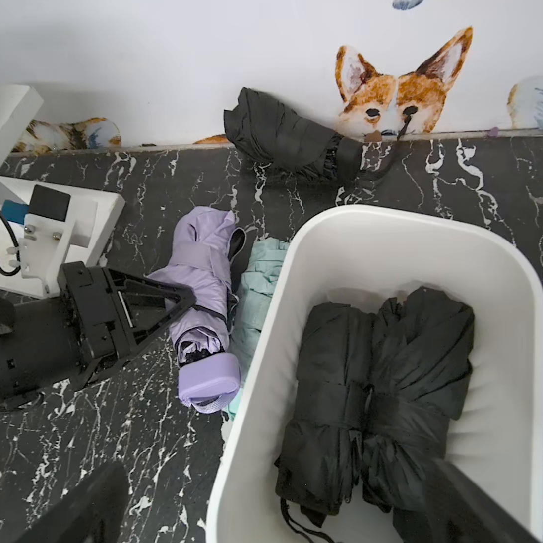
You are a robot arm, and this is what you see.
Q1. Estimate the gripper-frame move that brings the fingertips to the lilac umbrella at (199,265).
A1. left 77 mm, down 37 mm, forward 236 mm

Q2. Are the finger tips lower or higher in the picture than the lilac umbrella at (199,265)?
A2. lower

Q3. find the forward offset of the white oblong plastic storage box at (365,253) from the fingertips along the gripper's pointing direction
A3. ~200 mm

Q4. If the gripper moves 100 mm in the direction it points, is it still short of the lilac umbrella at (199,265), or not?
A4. yes

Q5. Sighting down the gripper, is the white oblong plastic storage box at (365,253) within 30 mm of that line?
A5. no

